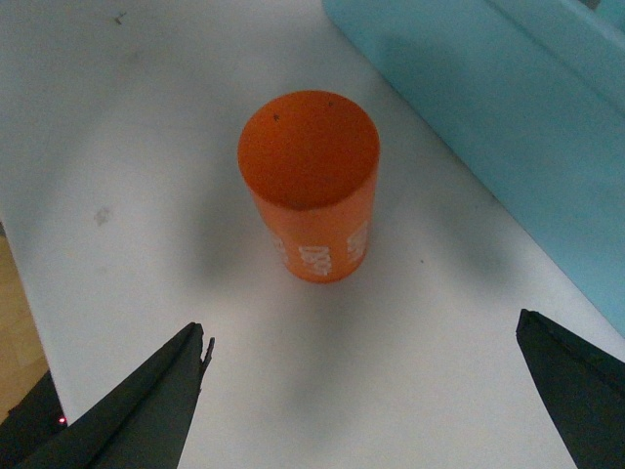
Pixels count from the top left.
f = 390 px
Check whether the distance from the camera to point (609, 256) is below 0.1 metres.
no
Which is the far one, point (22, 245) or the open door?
open door not found
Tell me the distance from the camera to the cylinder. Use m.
0.115
